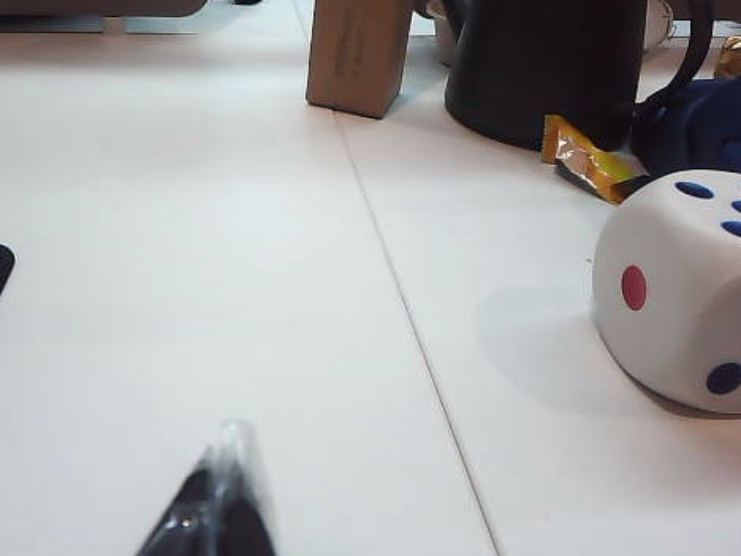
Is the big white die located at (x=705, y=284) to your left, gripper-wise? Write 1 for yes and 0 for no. 0
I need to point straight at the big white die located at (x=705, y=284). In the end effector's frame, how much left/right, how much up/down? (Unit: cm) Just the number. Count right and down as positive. (16.7, 9.4)
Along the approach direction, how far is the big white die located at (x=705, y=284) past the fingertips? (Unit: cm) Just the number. 16.2
